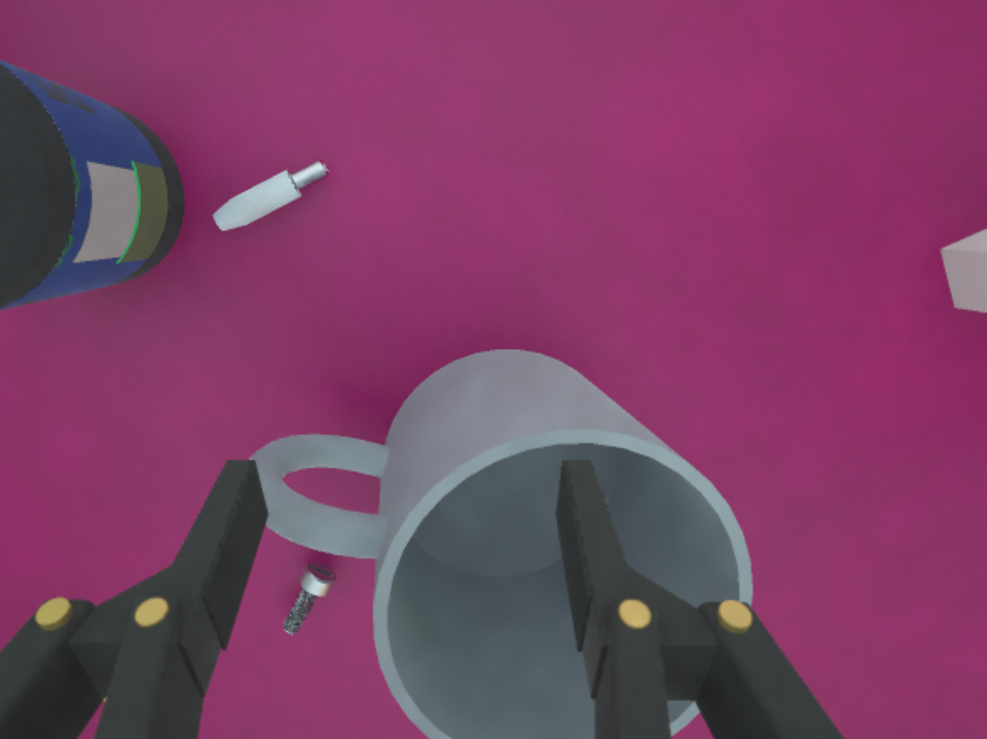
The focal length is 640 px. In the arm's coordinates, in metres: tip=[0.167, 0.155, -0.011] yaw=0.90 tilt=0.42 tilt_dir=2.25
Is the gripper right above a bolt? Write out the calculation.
Bolt: pixel (313, 584)
Going straight down, the gripper lands at: (405, 387)
Gap right in the image ≈ -0.031 m
Gap up in the image ≈ -0.063 m
Image right, in the arm's axes = (cos(yaw), sin(yaw)) = (cos(0.90), sin(0.90)) = (0.622, 0.783)
Image up, in the arm's axes = (-sin(yaw), cos(yaw)) = (-0.783, 0.622)
Move = gap right × image right + gap up × image up = -0.031 × (0.622, 0.783) + (-0.063) × (-0.783, 0.622) = (0.030, -0.063) m
New position = tip + move = (0.167, 0.155) + (0.030, -0.063) = (0.197, 0.092) m
Length of the move = √(0.030² + (-0.063)²) = 0.070 m
Lined up (within 0.02 m)? 0.070 ≥ 0.02, so no
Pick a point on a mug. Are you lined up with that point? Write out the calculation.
Mug: pixel (501, 544)
Going straight down, the gripper lands at: (405, 387)
Gap right in the image ≈ 0.032 m
Gap up in the image ≈ -0.056 m
Image right, in the arm's axes = (cos(yaw), sin(yaw)) = (cos(0.90), sin(0.90)) = (0.622, 0.783)
Image up, in the arm's axes = (-sin(yaw), cos(yaw)) = (-0.783, 0.622)
Move = gap right × image right + gap up × image up = 0.032 × (0.622, 0.783) + (-0.056) × (-0.783, 0.622) = (0.064, -0.010) m
New position = tip + move = (0.167, 0.155) + (0.064, -0.010) = (0.231, 0.145) m
Length of the move = √(0.064² + (-0.010)²) = 0.065 m
Lined up (within 0.02 m)? 0.065 ≥ 0.02, so no
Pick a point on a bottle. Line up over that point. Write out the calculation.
Bottle: pixel (29, 188)
Going straight down, the gripper lands at: (405, 387)
Gap right in the image ≈ -0.067 m
Gap up in the image ≈ 0.060 m
Image right, in the arm's axes = (cos(yaw), sin(yaw)) = (cos(0.90), sin(0.90)) = (0.622, 0.783)
Image up, in the arm's axes = (-sin(yaw), cos(yaw)) = (-0.783, 0.622)
Move = gap right × image right + gap up × image up = -0.067 × (0.622, 0.783) + 0.060 × (-0.783, 0.622) = (-0.089, -0.015) m
New position = tip + move = (0.167, 0.155) + (-0.089, -0.015) = (0.078, 0.140) m
Length of the move = √((-0.089)² + (-0.015)²) = 0.090 m
Lined up before the move (within 0.02 m)? 0.090 ≥ 0.02, so no
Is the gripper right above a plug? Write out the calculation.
Plug: pixel (268, 196)
Going straight down, the gripper lands at: (405, 387)
Gap right in the image ≈ -0.039 m
Gap up in the image ≈ 0.062 m
Image right, in the arm's axes = (cos(yaw), sin(yaw)) = (cos(0.90), sin(0.90)) = (0.622, 0.783)
Image up, in the arm's axes = (-sin(yaw), cos(yaw)) = (-0.783, 0.622)
Move = gap right × image right + gap up × image up = -0.039 × (0.622, 0.783) + 0.062 × (-0.783, 0.622) = (-0.073, 0.008) m
New position = tip + move = (0.167, 0.155) + (-0.073, 0.008) = (0.094, 0.163) m
Length of the move = √((-0.073)² + 0.008²) = 0.073 m
Lined up (within 0.02 m)? 0.073 ≥ 0.02, so no
